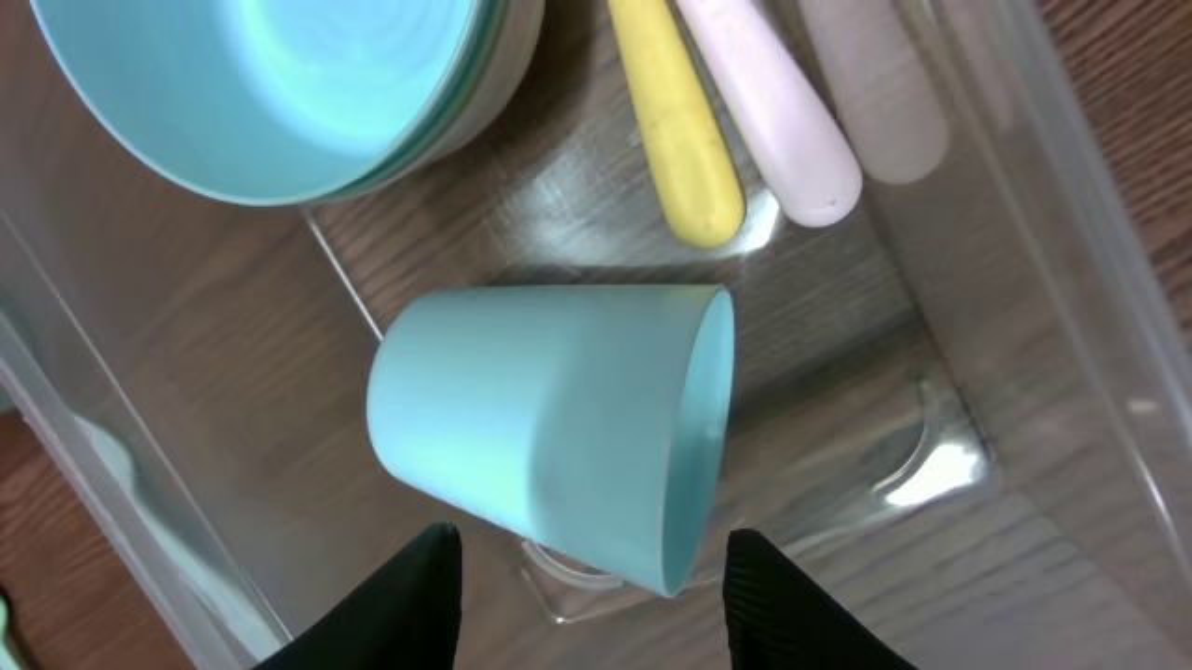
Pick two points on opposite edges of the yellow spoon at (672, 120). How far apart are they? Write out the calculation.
Real size ≈ 1.9 cm
Edges: (642, 130), (710, 109)
Size in the image = sqrt((710 - 642)^2 + (130 - 109)^2) = 71 px
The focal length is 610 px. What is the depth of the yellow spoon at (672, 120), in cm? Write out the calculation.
Distance = focal length * real size / size in the image = 610 * 1.9 / 71 = 16.3 cm
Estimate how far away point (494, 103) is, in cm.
15.7
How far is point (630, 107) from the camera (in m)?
0.174
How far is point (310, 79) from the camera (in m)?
0.180
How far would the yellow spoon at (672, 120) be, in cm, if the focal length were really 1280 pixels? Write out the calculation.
Distance = focal length * real size / size in the image = 1280 * 1.9 / 71 = 34.3 cm
